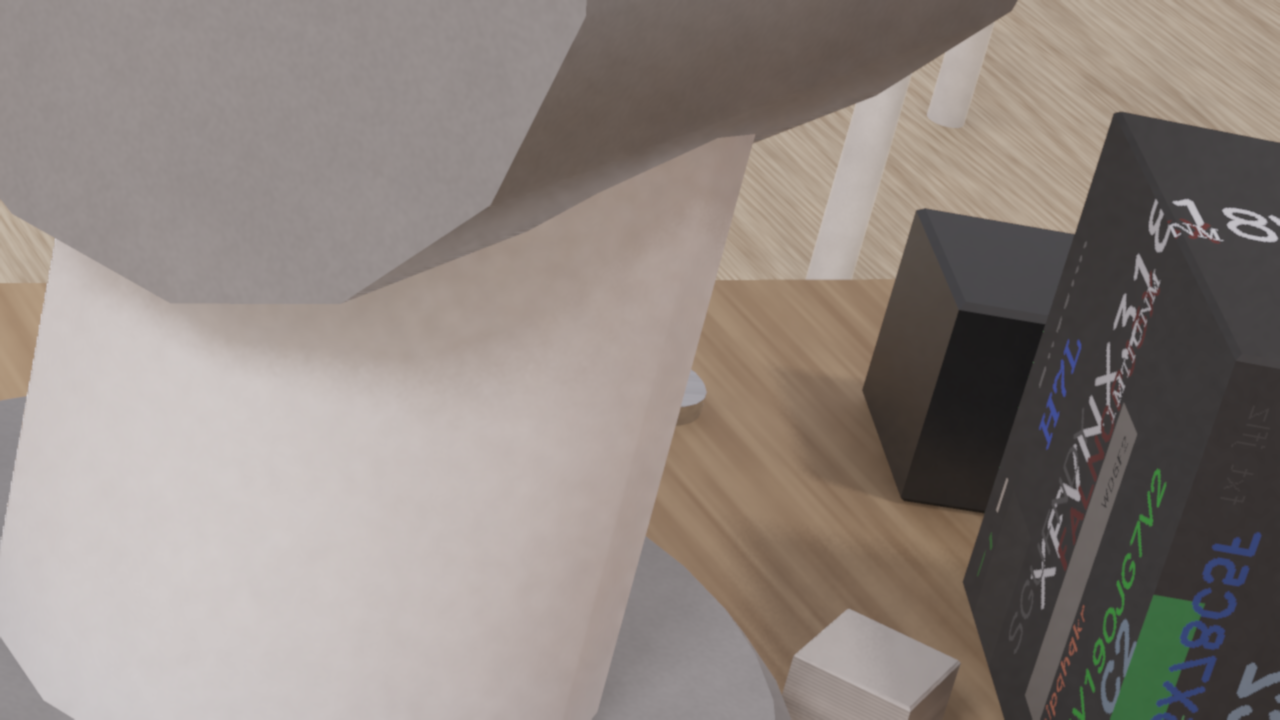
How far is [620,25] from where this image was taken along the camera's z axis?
0.325 m

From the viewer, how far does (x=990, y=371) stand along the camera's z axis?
0.568 metres

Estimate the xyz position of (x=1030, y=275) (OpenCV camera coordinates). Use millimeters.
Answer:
(65, -14, 579)

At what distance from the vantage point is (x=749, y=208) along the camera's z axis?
2.289 m

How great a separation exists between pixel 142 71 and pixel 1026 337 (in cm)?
24.6

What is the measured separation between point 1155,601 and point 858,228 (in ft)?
5.539

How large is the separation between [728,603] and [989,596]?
4.1 centimetres

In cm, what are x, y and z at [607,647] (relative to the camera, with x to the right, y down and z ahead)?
(-0.4, 3.5, 42.3)

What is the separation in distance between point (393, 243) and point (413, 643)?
69 millimetres

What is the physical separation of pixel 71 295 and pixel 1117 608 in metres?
0.162

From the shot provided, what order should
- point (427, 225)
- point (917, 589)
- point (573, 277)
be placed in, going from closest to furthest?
point (427, 225)
point (573, 277)
point (917, 589)

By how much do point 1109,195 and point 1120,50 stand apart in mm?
2266

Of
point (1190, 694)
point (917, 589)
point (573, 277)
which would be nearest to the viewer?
point (573, 277)

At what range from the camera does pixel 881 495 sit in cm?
58.0

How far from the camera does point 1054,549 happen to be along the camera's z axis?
1.679 feet

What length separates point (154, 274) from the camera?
35.5 centimetres

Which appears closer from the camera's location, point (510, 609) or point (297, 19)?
point (297, 19)

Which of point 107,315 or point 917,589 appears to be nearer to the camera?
point 107,315

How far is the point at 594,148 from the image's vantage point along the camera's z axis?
341 mm

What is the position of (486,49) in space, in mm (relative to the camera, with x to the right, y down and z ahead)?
(-14, -29, 325)

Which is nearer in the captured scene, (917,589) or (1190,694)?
(1190,694)

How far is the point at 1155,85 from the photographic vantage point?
2.696 metres

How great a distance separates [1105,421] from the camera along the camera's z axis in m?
0.499
